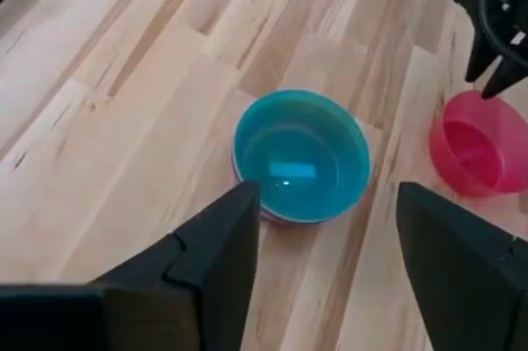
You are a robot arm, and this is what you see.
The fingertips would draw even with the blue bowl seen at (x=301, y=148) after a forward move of 28.9 cm.
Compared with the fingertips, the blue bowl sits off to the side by 0.7 cm left.
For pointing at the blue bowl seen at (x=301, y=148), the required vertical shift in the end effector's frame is down.
